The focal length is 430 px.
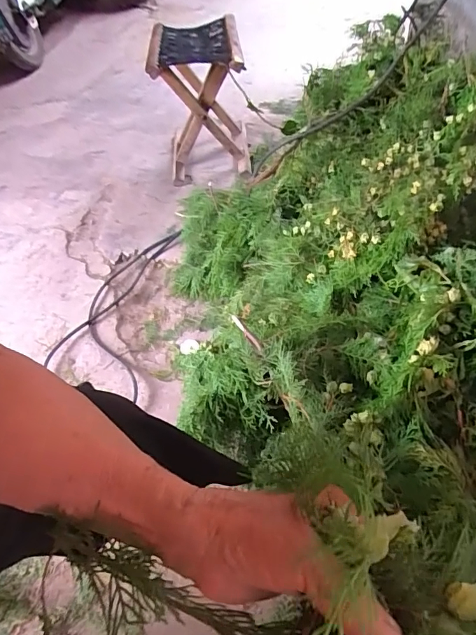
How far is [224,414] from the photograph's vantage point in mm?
638

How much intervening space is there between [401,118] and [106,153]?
96.7 cm

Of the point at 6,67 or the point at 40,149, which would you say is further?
the point at 6,67

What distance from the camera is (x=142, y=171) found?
1.36m

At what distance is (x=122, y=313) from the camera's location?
1003 millimetres

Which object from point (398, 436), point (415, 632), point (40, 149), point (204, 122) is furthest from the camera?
point (40, 149)

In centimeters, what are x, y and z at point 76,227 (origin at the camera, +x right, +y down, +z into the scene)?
(-43.8, -24.2, 118.5)

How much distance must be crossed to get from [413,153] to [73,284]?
806mm

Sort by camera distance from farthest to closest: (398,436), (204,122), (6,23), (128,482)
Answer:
(6,23), (204,122), (398,436), (128,482)

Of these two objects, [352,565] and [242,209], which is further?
[242,209]

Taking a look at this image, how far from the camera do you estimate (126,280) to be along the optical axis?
1.07 metres

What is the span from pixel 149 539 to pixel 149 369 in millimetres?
680

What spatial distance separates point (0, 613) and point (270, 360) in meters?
0.54

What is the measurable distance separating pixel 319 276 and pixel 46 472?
0.59 meters

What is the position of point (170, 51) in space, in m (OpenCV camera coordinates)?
(-0.172, -0.676, 1.120)

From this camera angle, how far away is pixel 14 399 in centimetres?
27.2

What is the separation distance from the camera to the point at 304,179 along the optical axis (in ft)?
2.97

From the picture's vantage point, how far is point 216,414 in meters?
0.63

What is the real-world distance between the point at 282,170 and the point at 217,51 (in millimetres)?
399

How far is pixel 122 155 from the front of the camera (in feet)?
4.61

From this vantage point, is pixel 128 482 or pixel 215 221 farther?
pixel 215 221

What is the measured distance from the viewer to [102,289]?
1.05 m

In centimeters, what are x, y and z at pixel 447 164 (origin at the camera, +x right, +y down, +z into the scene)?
(36.6, -26.8, 74.6)
